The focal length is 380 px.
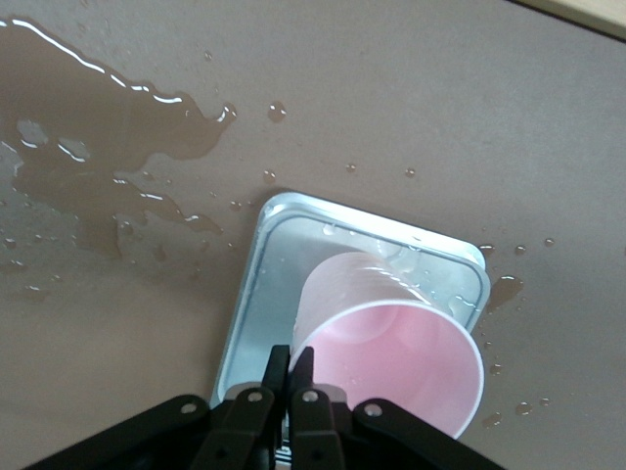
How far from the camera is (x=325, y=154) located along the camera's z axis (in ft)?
0.767

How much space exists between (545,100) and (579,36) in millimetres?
37

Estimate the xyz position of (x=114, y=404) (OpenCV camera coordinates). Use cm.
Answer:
(-15.5, 12.7, 28.9)

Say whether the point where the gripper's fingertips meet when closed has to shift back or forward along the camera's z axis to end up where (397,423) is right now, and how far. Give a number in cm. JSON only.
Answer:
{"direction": "back", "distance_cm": 5.8}

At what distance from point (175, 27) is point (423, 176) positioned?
169 millimetres

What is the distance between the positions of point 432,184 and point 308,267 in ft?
0.319

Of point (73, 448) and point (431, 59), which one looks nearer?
point (73, 448)

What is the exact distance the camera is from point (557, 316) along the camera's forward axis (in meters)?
0.272

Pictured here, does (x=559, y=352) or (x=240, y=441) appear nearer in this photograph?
(x=240, y=441)

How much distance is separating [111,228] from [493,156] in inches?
9.80

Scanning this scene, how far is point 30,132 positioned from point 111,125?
49 millimetres

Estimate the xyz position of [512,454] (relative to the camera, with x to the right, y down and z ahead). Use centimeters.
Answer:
(16.2, 17.8, 31.0)

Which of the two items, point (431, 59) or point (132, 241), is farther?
point (132, 241)

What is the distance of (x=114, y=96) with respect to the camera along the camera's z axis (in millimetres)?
221

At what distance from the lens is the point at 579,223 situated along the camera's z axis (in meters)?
0.251

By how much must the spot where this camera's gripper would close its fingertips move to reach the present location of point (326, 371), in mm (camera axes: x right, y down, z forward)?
(16, 9, 40)

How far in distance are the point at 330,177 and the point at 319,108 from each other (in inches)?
1.65

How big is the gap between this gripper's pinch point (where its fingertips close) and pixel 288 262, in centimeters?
6.9

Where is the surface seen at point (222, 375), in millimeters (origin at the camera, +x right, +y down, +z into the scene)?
(-59, 85, 237)

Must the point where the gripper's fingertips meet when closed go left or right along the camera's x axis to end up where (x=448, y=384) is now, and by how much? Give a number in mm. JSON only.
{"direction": "right", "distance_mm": 69}

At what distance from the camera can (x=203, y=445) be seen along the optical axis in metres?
0.091

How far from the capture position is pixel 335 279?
7.00 inches

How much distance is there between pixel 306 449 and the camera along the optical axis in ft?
0.294

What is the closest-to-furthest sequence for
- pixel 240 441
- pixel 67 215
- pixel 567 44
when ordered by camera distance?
pixel 240 441 < pixel 567 44 < pixel 67 215

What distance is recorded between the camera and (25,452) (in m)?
0.300

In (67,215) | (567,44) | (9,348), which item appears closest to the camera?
(567,44)

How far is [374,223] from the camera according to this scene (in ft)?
0.726
